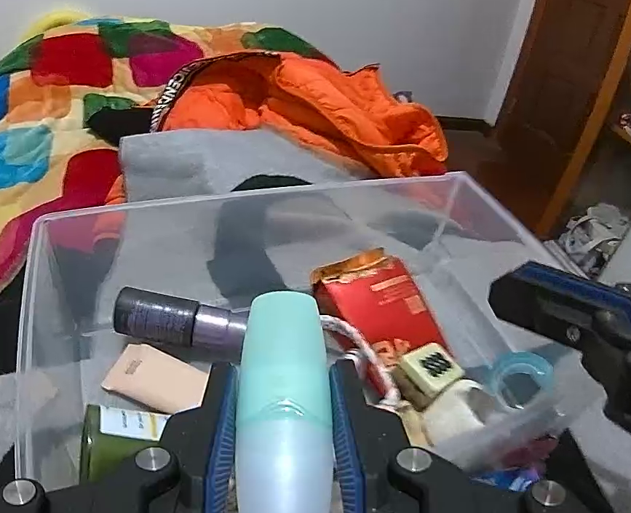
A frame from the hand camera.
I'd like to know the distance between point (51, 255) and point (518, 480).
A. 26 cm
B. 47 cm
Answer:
A
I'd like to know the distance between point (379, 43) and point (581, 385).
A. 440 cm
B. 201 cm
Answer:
B
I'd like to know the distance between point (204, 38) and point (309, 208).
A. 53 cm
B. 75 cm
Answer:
B
